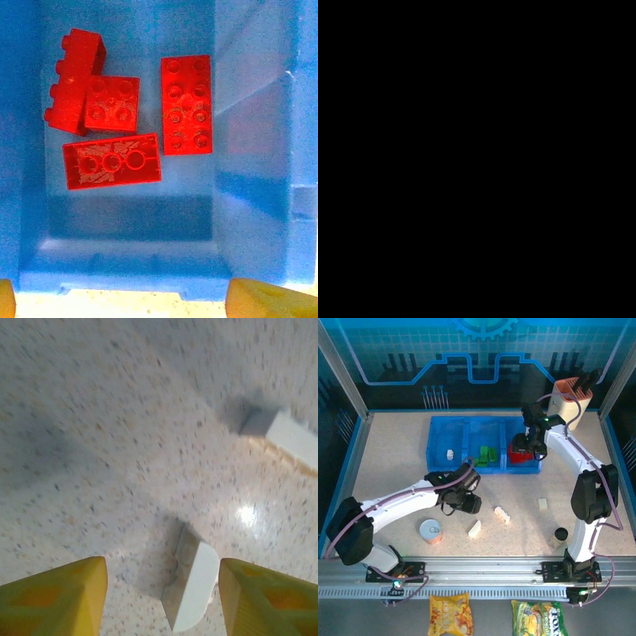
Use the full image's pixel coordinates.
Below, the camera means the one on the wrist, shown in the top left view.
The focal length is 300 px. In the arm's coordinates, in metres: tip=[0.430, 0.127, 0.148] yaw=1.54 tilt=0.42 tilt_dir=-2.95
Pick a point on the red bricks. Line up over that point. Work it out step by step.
Red bricks: at (112, 160)
Where the gripper would land: (135, 222)
Gap right in the image ~ -0.014 m
Gap up in the image ~ 0.046 m
Image right, in the arm's axes = (cos(yaw), sin(yaw)) = (cos(1.54), sin(1.54)) = (0.031, 1.000)
Image up, in the arm's axes = (-sin(yaw), cos(yaw)) = (-1.000, 0.031)
Move = gap right * image right + gap up * image up = -0.014 * (0.031, 1.000) + 0.046 * (-1.000, 0.031) = (-0.046, -0.013) m
Target = tip + move = (0.430, 0.127) + (-0.046, -0.013) = (0.384, 0.114) m
Distance to move = sqrt((-0.046)**2 + (-0.013)**2) = 0.048 m
Already lined up (within 0.02 m)? 0.048 >= 0.02, so no
